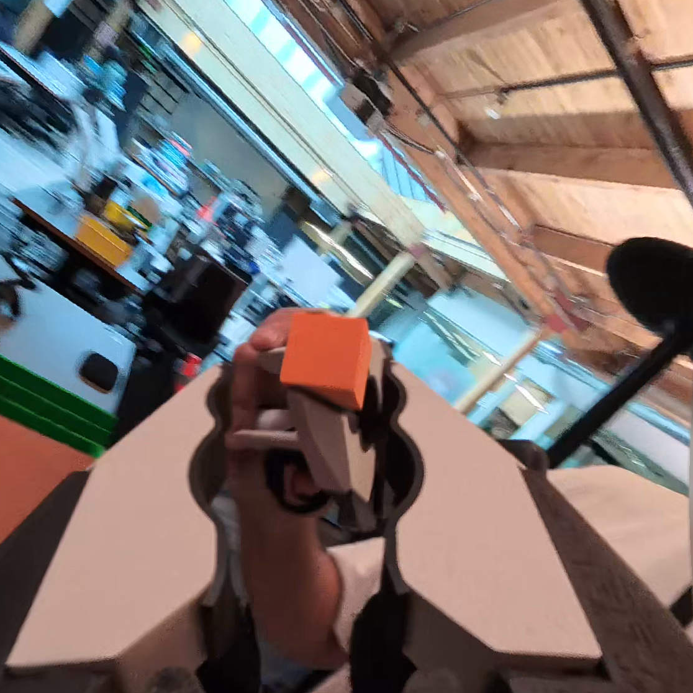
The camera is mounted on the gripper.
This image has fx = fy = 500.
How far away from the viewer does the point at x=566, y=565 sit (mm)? Roughly 73 mm from the viewpoint.
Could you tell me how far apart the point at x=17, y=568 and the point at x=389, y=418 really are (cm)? About 9.0 cm, straight-line.
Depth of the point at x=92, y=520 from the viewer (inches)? It's roughly 3.0 in from the lens.
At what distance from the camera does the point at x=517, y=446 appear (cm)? I'd say 27.8 cm.
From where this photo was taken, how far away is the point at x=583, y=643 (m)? 0.062 m, roughly.
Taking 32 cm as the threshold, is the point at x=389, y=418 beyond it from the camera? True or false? False
